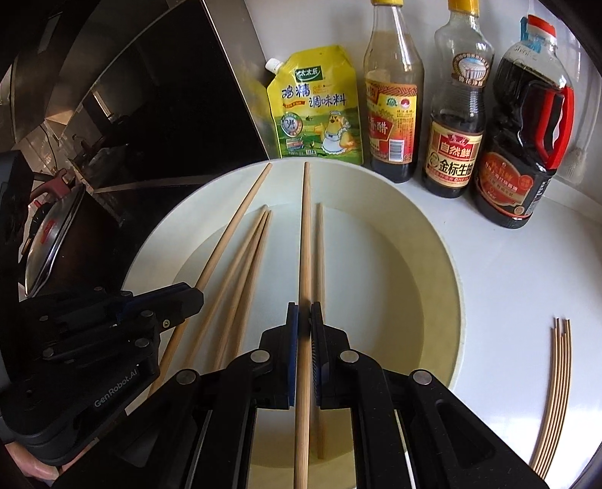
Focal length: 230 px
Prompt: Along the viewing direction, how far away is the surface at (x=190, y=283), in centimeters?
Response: I'd estimate 23.5 cm.

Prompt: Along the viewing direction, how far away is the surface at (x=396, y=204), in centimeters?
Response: I'd estimate 17.7 cm.

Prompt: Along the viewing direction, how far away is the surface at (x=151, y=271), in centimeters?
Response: I'd estimate 21.6 cm.

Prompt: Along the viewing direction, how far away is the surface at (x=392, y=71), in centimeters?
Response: I'd estimate 17.0 cm.

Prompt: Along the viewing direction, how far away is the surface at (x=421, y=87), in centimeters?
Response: I'd estimate 17.5 cm.

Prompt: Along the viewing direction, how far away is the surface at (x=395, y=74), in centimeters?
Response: I'd estimate 17.0 cm.

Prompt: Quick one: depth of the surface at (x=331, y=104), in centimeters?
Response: Depth: 26.4 cm.

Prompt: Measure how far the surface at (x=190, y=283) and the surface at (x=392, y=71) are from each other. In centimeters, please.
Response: My estimate is 30.6 cm.

